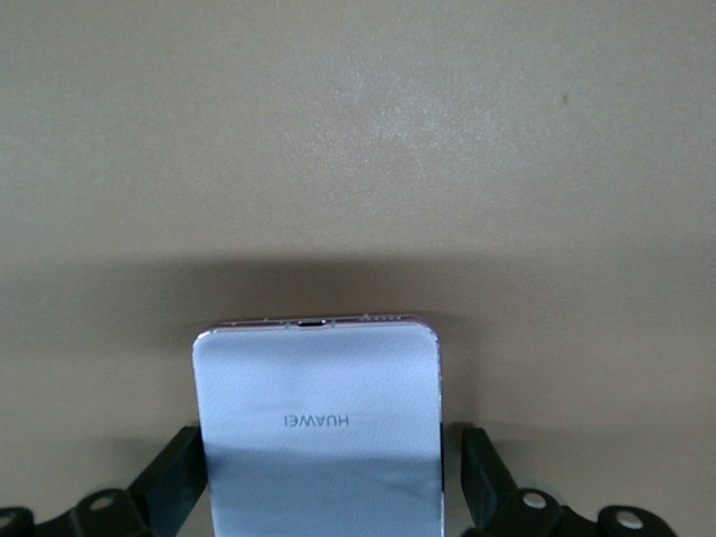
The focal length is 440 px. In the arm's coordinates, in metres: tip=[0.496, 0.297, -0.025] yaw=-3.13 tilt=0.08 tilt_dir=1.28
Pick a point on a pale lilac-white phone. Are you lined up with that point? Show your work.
Pale lilac-white phone: pixel (319, 408)
Where the gripper would land: (334, 437)
Error right in the picture ≈ -0.001 m
Error up in the picture ≈ 0.027 m
Picture right, in the arm's axes = (cos(yaw), sin(yaw)) = (cos(-3.13), sin(-3.13)) = (-1.000, -0.012)
Picture up, in the arm's axes = (-sin(yaw), cos(yaw)) = (0.012, -1.000)
Move = error right × picture right + error up × picture up = -0.001 × (-1.000, -0.012) + 0.027 × (0.012, -1.000) = (0.001, -0.027) m
Goal = tip + move = (0.496, 0.297) + (0.001, -0.027) = (0.497, 0.270) m
Length of the move = √(0.001² + (-0.027)²) = 0.027 m
Lined up (within 0.02 m)? 0.027 ≥ 0.02, so no
